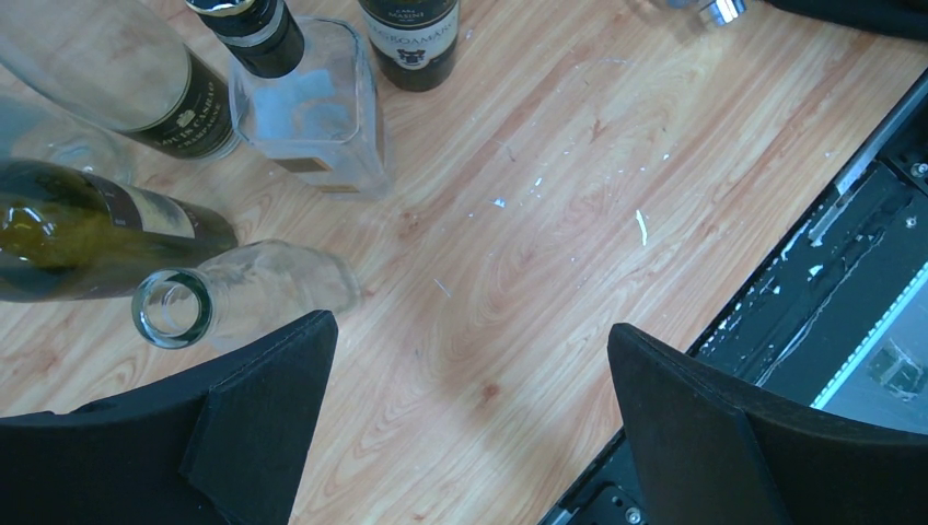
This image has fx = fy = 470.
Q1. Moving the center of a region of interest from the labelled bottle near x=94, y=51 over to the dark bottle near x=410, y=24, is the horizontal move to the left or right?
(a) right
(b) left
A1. (a)

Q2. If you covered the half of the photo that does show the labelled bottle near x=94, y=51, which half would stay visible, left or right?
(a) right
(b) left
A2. (a)

